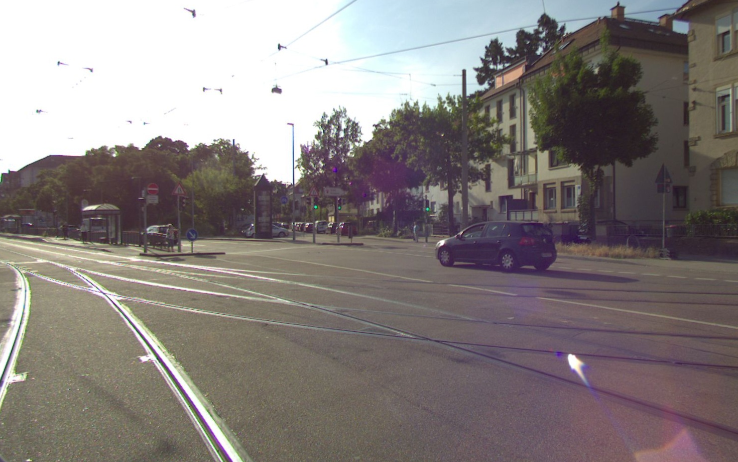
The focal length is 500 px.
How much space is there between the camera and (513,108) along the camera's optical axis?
43081 millimetres

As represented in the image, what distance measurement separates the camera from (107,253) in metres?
26.8

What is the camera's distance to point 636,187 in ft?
108

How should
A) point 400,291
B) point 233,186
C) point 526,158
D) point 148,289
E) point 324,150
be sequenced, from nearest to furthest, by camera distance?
1. point 400,291
2. point 148,289
3. point 526,158
4. point 233,186
5. point 324,150

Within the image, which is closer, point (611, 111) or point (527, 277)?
point (527, 277)

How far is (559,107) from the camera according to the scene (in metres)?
19.5

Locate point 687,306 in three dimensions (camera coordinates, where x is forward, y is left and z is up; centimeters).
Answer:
(781, -509, -117)

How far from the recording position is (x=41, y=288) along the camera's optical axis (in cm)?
1206

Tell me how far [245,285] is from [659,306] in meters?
8.54

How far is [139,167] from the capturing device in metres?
67.0

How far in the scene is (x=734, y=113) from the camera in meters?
23.9

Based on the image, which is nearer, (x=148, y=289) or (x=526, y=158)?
(x=148, y=289)

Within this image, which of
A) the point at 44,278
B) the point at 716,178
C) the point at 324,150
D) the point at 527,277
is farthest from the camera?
the point at 324,150

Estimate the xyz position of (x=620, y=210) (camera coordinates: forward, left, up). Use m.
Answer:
(32.48, -16.72, 1.34)

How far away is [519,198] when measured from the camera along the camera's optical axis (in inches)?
1613

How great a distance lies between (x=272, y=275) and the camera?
13975 mm

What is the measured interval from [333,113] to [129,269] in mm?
56568

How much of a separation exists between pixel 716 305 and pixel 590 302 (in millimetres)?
1865

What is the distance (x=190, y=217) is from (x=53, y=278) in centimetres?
4539

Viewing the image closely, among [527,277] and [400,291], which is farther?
[527,277]

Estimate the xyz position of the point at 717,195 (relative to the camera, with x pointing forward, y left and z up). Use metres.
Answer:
(24.93, -17.92, 1.75)

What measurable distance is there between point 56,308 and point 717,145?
28.6 meters

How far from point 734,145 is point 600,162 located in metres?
9.13
